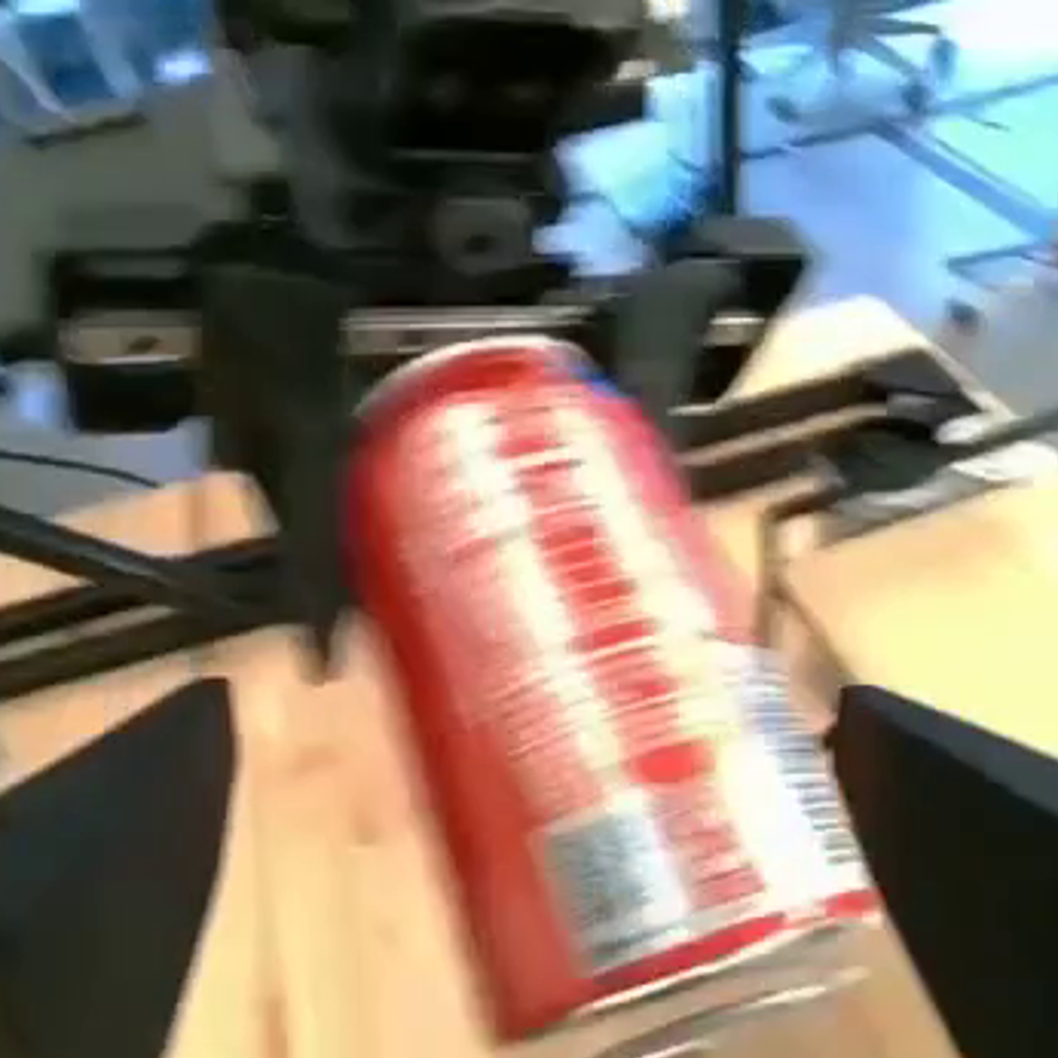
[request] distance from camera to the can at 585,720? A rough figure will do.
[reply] Estimated at 15 cm.
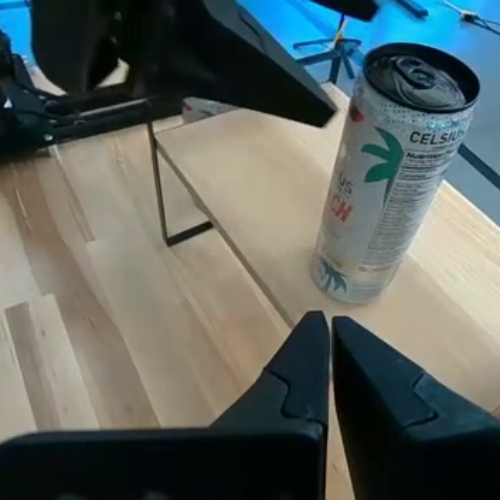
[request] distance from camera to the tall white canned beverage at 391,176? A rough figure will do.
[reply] Estimated at 22 cm.
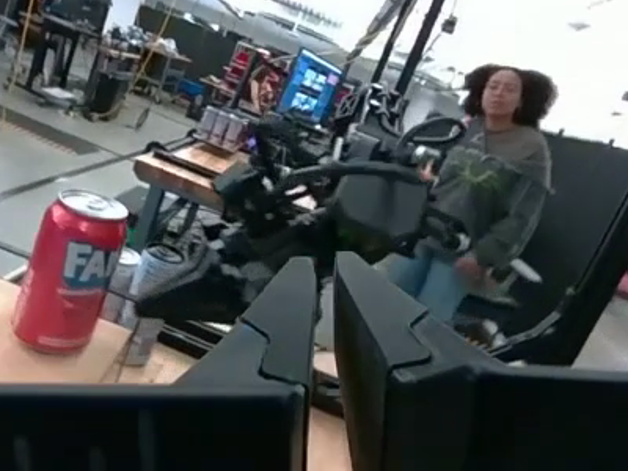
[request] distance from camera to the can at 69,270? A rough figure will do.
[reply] Estimated at 38 cm.
